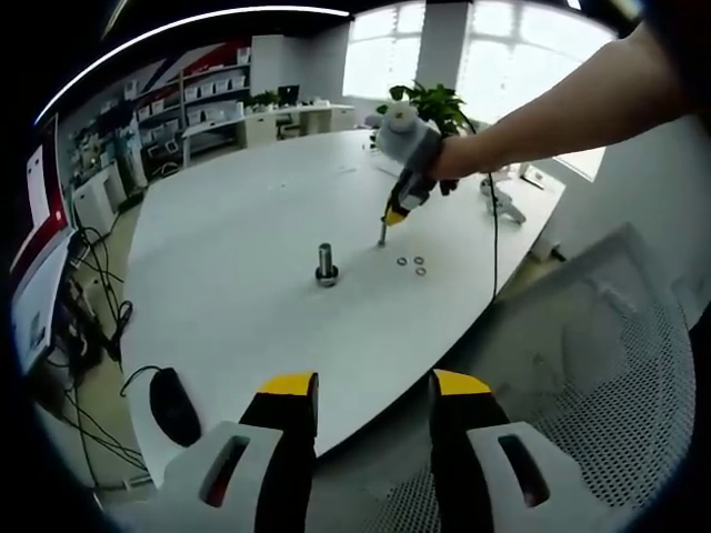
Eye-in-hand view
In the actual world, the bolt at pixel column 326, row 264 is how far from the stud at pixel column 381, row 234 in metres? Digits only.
0.141
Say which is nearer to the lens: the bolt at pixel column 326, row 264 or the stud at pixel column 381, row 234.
bolt
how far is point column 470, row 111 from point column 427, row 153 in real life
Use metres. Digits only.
2.970
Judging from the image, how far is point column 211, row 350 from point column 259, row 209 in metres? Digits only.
0.371
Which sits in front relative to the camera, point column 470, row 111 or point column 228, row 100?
point column 470, row 111
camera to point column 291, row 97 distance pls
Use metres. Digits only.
2.904
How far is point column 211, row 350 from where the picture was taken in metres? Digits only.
0.257
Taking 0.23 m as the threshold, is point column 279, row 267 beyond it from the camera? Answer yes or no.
yes
